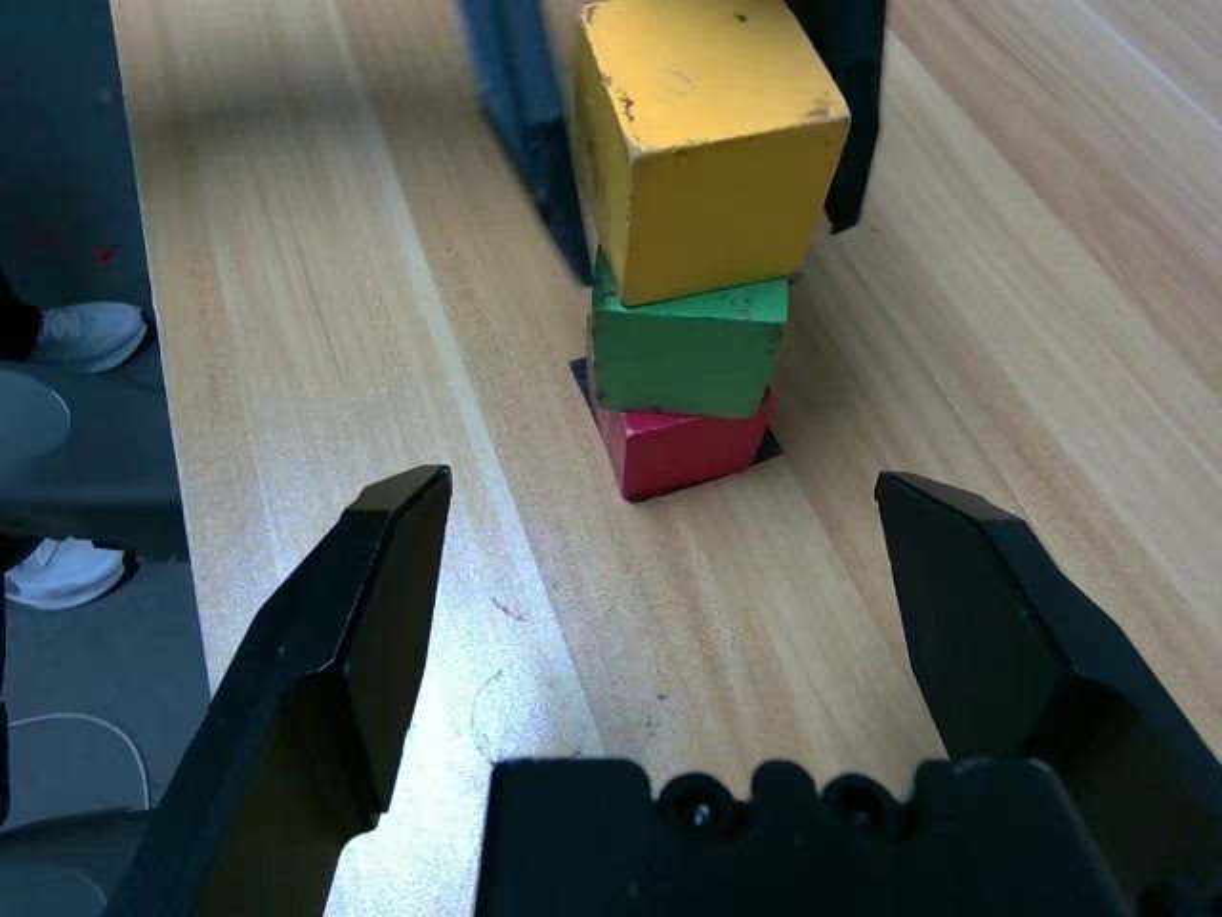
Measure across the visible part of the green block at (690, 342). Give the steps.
Real size ~ 4.1 cm
Edge pixels: (591, 328), (776, 355)
Apparent size = sqrt((776 - 591)**2 + (355 - 328)**2) = 187 px
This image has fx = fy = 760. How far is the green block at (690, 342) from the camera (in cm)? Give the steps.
Distance = focal length * real size / apparent size = 760 * 4.1 / 187 = 16.7 cm
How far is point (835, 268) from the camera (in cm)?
26.7
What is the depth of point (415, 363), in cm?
24.8
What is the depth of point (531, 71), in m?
0.131
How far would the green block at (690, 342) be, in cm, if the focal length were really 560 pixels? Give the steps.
Distance = focal length * real size / apparent size = 560 * 4.1 / 187 = 12.3 cm
